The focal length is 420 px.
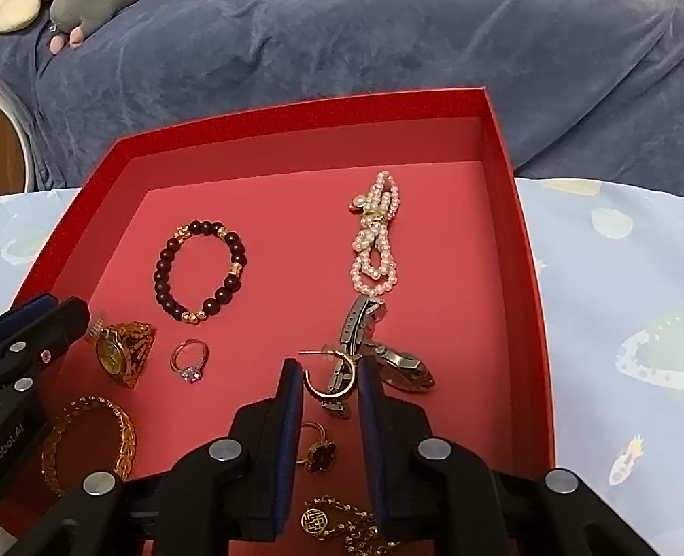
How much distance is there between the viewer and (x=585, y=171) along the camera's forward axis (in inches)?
22.69

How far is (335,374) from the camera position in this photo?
0.164m

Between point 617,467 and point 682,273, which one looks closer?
point 617,467

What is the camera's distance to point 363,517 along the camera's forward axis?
0.133 m

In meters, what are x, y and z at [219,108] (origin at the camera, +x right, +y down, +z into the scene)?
(-0.231, -0.320, 0.722)

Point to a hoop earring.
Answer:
[328, 396]

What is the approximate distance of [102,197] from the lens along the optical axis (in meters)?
0.238

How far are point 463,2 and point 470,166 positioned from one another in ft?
1.448

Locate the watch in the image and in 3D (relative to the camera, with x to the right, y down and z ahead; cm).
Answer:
(396, 367), at (1.9, 3.2, 14.5)

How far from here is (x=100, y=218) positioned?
0.237 meters

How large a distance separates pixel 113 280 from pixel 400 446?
0.218 m

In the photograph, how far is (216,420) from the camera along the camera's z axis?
0.169 metres

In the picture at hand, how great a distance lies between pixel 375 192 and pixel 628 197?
14.6cm

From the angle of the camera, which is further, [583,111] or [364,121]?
[583,111]

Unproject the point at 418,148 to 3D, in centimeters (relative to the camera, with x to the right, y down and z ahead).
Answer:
(4.4, -7.4, 23.0)

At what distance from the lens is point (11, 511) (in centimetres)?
12.9

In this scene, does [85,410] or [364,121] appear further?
[364,121]

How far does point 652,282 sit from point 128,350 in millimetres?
251

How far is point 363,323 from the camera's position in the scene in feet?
0.572
